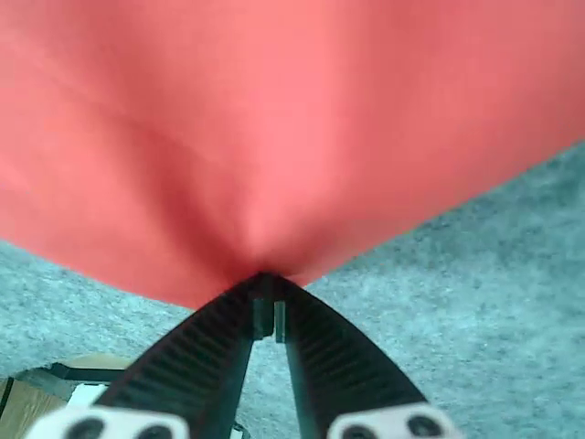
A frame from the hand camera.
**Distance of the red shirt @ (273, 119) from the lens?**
10.1 centimeters

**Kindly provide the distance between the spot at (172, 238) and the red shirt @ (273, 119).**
5.7 centimeters

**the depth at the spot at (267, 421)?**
21.3 centimeters

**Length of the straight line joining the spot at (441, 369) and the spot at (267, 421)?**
10.1 centimeters

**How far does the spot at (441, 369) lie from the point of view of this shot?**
15.8 centimeters

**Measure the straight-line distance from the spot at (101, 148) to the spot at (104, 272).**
5.9 centimeters

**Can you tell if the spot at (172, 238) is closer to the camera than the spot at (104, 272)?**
yes

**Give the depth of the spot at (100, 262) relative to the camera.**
15.1 centimeters

